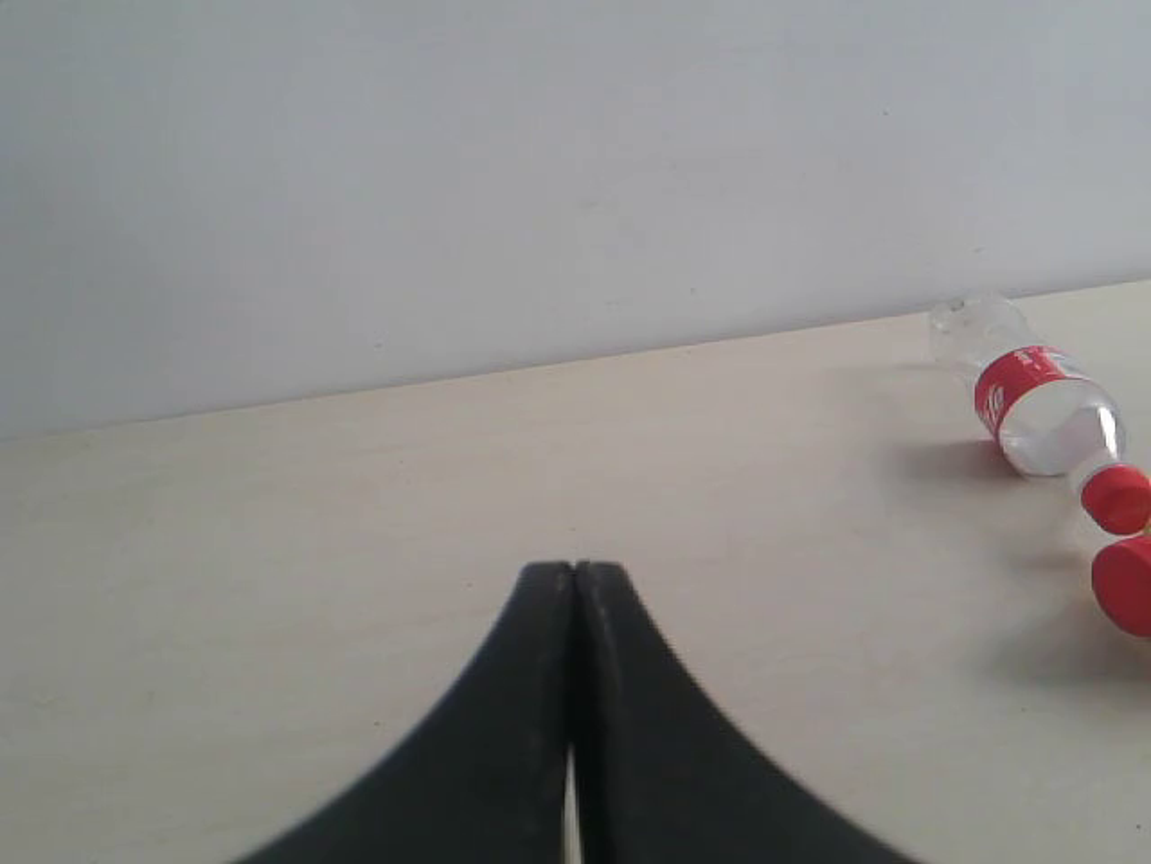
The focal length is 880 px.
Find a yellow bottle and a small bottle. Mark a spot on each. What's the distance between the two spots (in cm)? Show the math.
Yellow bottle: at (1128, 580), depth ≈ 37.6 cm
Small bottle: at (1042, 407), depth ≈ 48.3 cm
Difference in the image plane ≈ 7.4 cm
Depth difference = 48.3 − 37.6 = 10.7 cm
Straight-line distance = √(difference in the image plane² + depth difference²) = √(7.4² + 10.7²) = 13.0 cm
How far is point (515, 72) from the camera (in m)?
0.607
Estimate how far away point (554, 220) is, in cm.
66.2
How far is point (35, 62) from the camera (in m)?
0.554
